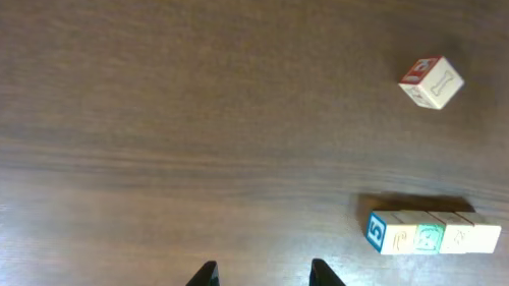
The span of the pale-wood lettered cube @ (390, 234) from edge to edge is 40 mm.
